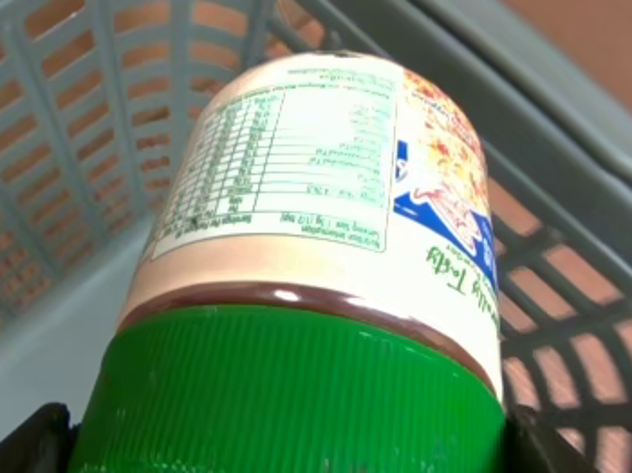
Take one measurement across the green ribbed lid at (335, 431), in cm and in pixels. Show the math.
Physical span ≈ 6.1 cm
Opposite edges: (82, 431), (501, 431)
Span in the image = 501 − 82 = 419 px
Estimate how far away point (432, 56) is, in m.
0.20
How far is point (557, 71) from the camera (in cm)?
18.2
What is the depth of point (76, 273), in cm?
38.3
